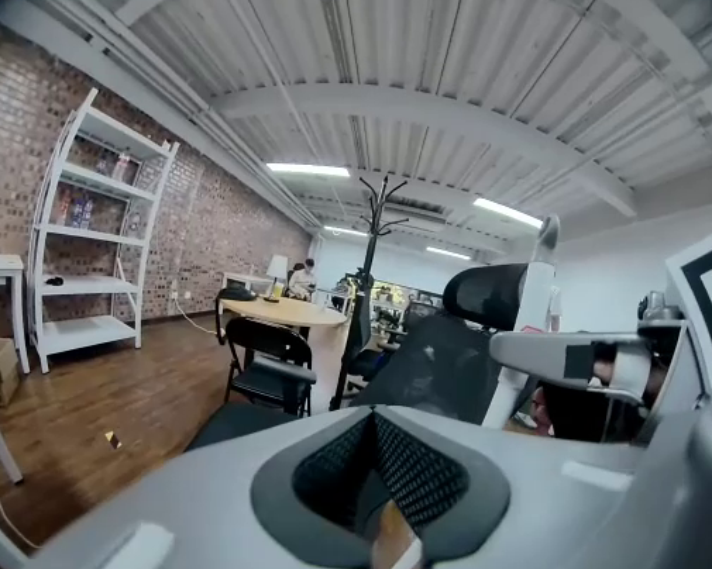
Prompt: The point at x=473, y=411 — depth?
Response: 32.2 cm

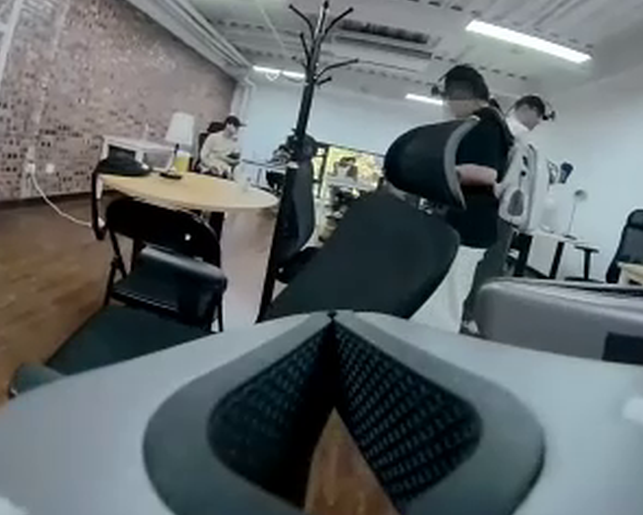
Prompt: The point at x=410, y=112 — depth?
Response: 477.9 cm

